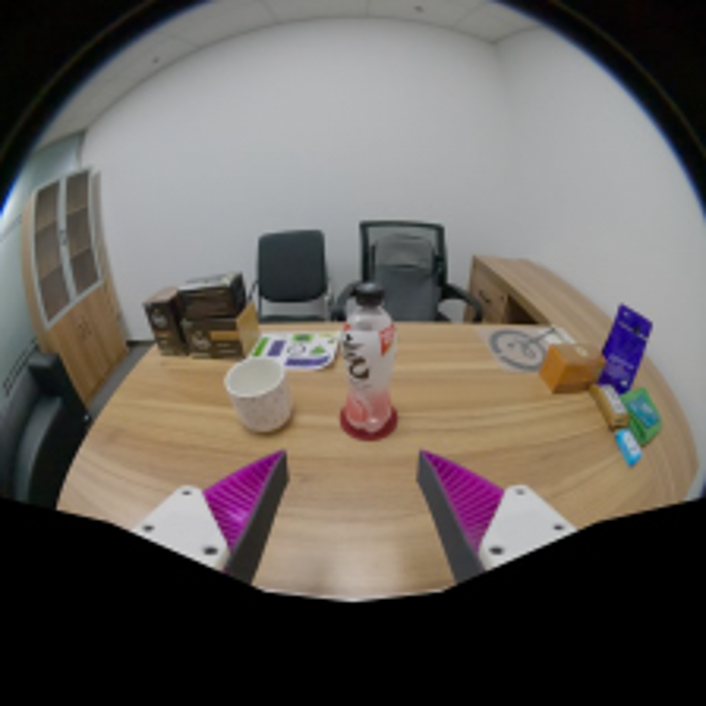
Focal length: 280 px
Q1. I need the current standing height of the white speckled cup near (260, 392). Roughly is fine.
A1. 9 centimeters.

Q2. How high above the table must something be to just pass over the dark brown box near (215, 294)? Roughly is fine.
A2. 17 centimeters.

